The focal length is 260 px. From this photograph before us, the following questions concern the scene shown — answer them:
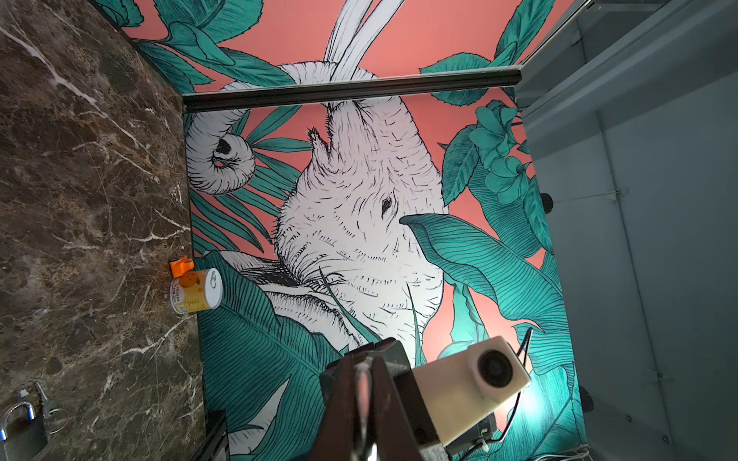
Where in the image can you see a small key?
(46,402)

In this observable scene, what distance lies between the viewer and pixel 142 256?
1.392ft

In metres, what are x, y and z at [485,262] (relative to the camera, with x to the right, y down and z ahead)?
(0.346, 0.105, 0.722)

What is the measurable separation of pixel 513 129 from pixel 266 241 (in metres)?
0.782

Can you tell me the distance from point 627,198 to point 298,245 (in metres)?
2.906

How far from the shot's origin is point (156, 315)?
440mm

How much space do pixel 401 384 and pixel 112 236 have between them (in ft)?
1.436

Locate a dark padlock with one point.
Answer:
(17, 427)

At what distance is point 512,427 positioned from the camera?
69.3cm

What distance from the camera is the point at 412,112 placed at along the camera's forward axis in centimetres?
76.0

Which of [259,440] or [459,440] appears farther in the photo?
[259,440]

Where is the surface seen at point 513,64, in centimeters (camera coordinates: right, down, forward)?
(45.4, -44.0, 76.9)

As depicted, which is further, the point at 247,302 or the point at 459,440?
the point at 247,302

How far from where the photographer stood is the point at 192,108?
681 mm

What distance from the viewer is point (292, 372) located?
2.122ft

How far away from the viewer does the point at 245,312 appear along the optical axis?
652mm

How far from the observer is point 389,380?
7.9 cm

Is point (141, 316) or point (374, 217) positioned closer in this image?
point (141, 316)

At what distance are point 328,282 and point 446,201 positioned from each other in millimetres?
390
